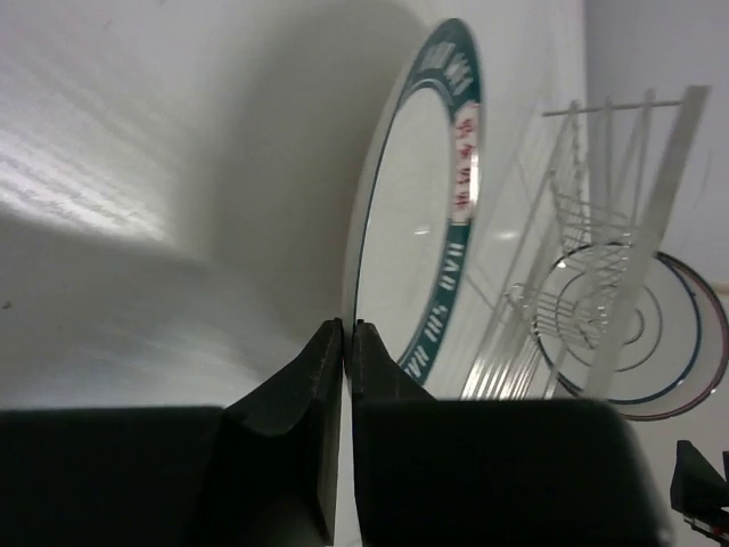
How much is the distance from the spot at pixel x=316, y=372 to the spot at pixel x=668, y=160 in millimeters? 314 mm
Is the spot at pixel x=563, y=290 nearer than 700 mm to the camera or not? yes
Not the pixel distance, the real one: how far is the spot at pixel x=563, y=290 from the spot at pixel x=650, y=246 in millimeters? 229 mm
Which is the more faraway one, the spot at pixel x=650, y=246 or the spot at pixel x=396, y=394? the spot at pixel x=650, y=246
